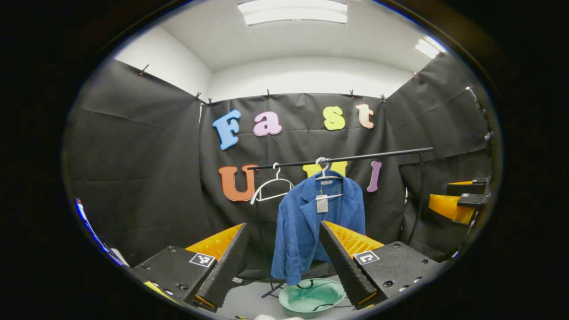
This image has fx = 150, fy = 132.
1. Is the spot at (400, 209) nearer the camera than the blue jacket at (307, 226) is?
no
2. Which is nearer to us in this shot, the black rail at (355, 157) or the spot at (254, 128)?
the black rail at (355, 157)
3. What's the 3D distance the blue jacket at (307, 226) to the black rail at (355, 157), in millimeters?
355 mm
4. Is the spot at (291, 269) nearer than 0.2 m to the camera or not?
no
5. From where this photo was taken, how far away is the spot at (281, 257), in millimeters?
479 mm
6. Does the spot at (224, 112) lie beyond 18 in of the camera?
yes
